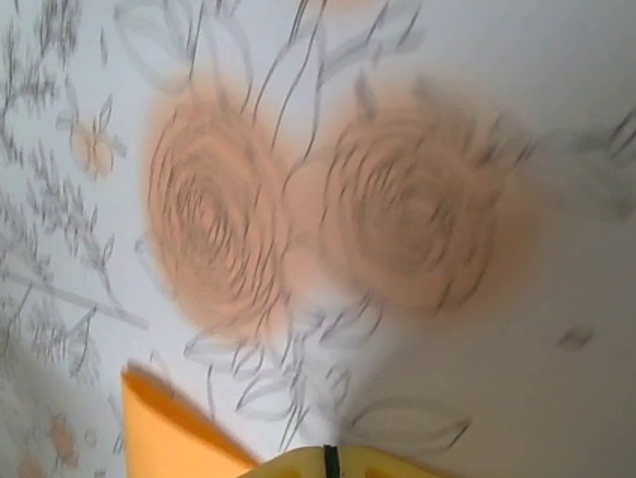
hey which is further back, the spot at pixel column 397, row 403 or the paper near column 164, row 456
paper near column 164, row 456
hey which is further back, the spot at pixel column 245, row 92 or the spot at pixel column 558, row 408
spot at pixel column 245, row 92
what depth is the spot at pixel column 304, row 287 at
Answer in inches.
3.6
